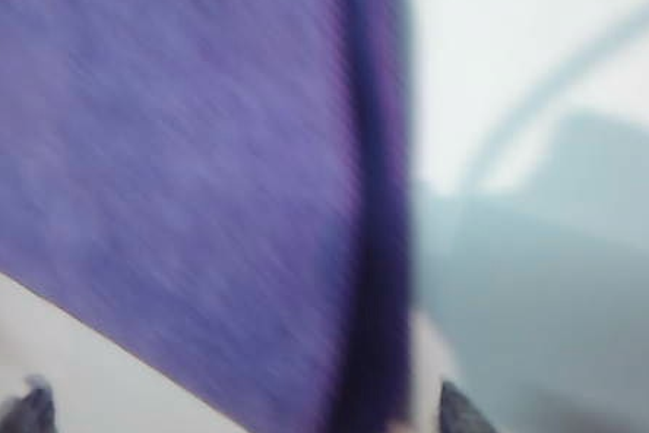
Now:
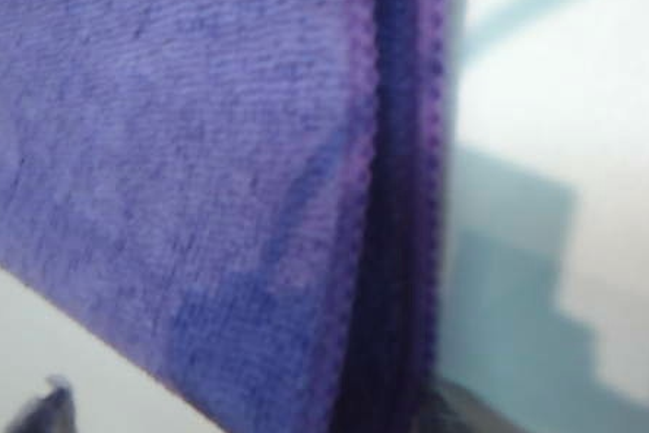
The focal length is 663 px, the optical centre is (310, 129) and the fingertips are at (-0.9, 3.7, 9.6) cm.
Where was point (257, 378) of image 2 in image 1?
[278, 388]
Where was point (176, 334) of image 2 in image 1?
[217, 361]
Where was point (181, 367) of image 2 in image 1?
[220, 385]
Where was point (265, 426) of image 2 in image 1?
[282, 422]
